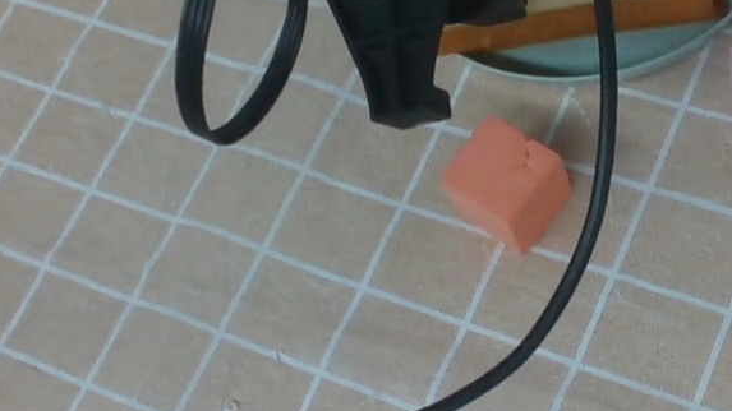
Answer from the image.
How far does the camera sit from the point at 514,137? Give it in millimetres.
456 mm
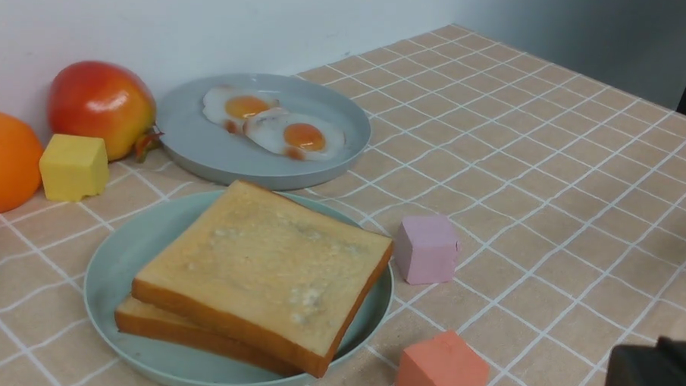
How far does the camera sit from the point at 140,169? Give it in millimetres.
585 mm
